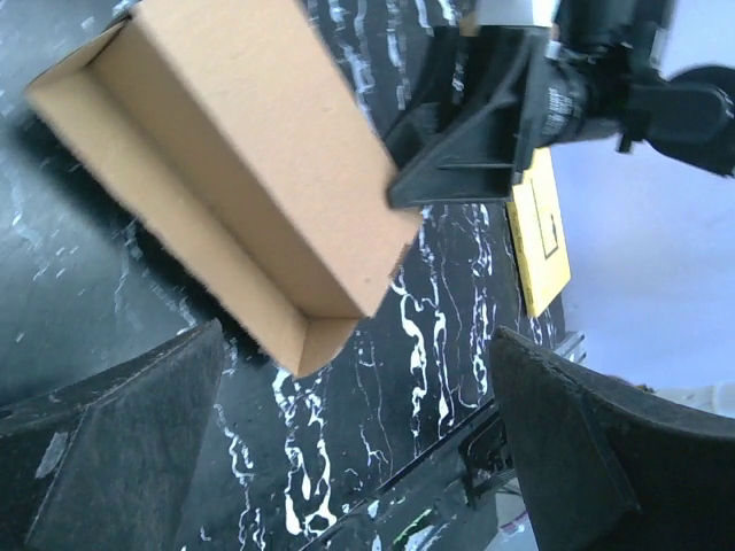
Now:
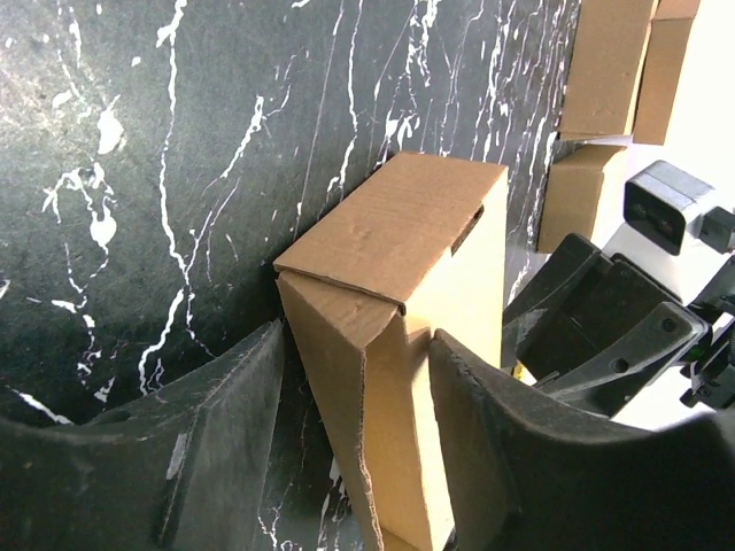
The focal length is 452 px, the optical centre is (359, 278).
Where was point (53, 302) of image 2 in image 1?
out of view
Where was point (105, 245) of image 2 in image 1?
out of view
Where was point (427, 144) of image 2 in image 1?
out of view
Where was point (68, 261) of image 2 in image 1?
out of view
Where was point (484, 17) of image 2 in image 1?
out of view
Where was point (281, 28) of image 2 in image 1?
out of view
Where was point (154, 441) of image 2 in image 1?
on the gripper
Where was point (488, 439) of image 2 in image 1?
on the gripper
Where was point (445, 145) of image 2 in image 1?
out of view
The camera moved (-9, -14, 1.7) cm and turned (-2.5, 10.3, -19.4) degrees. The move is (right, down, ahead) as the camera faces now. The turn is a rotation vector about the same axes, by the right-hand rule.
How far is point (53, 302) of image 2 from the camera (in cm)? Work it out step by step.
Match in image 1: out of view, so can't triangulate
Depth: about 9.9 cm
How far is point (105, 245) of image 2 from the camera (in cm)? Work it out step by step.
Match in image 1: out of view, so can't triangulate
Depth: about 10.6 cm
